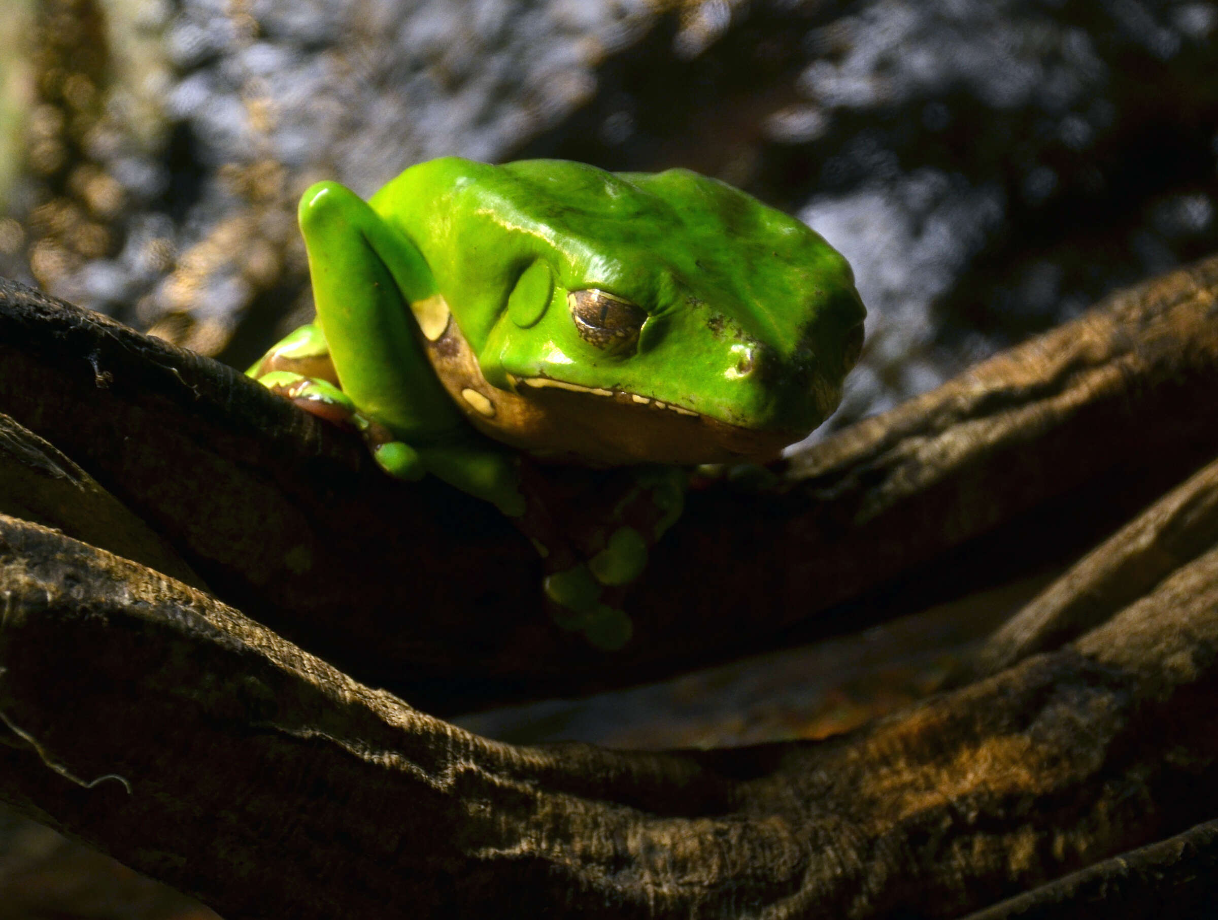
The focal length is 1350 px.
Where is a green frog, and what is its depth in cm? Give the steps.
Position in the image: (567, 347)
Edges: (274, 347), (844, 372)
Span in pixels = √((844 − 274)² + (372 − 347)²) = 571 px
Physical span ≈ 7.8 cm
Depth = focal length × physical span ÷ span in pixels = 1350 × 7.8 ÷ 571 = 18.4 cm
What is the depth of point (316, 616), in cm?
19.3
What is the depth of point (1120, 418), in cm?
25.1
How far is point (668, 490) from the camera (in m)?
0.204
